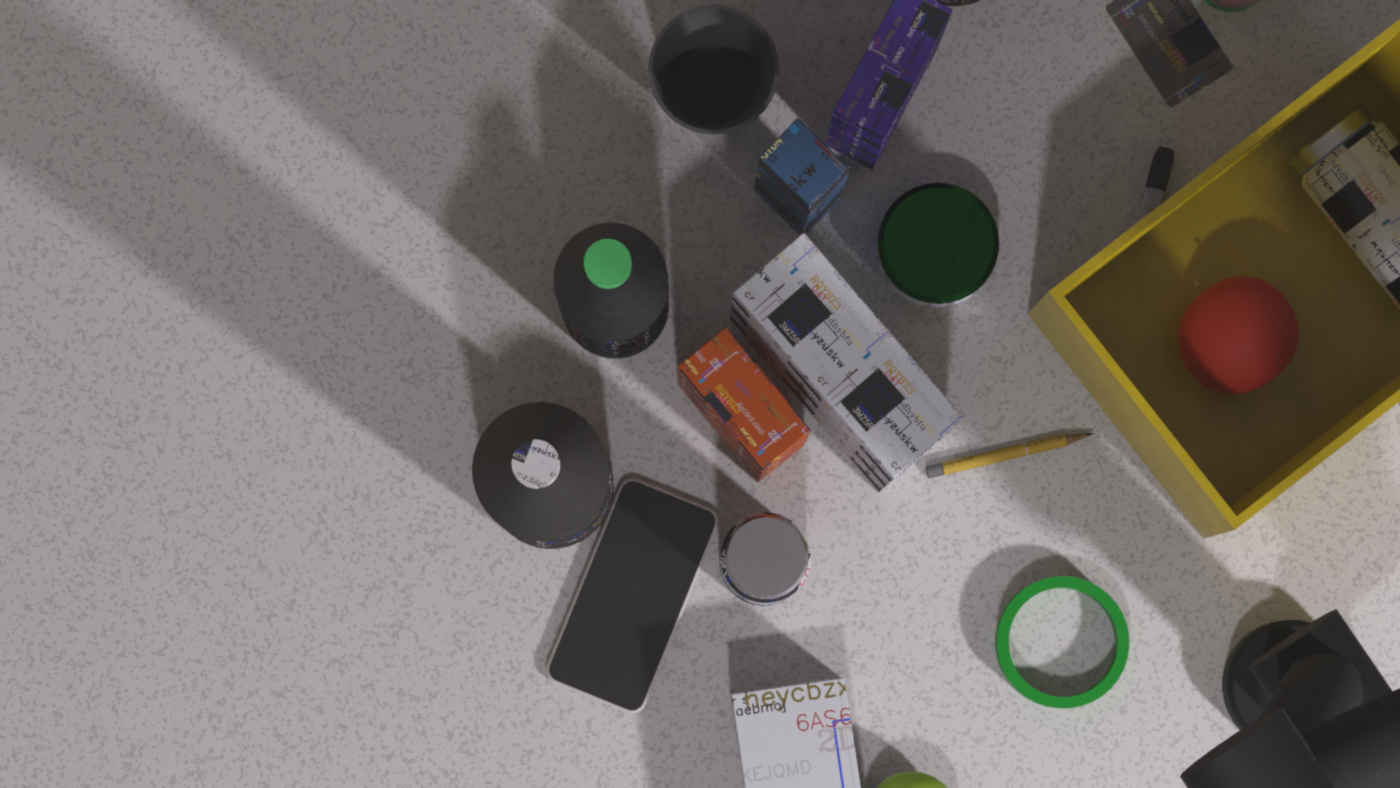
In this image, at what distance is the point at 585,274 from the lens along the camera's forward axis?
8.893ft

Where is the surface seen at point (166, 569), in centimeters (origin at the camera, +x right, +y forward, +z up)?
(-37.3, 294.7, -12.3)

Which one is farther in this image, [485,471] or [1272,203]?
[1272,203]

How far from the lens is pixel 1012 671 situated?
9.581ft

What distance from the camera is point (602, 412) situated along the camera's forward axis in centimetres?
295.6

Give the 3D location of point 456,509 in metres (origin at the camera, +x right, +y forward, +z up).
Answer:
(-0.171, 2.951, -0.081)

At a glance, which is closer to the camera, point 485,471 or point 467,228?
point 485,471

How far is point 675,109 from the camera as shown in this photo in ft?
9.63

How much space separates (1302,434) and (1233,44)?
28.0cm

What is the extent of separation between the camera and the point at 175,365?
2.96 m

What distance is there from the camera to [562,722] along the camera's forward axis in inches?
115.77

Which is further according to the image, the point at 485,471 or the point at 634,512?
the point at 634,512

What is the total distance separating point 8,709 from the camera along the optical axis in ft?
9.64

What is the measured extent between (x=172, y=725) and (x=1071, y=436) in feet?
2.17

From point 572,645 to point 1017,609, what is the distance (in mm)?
311

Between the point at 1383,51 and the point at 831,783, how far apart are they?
0.63m

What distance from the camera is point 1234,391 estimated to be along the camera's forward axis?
114.29 inches
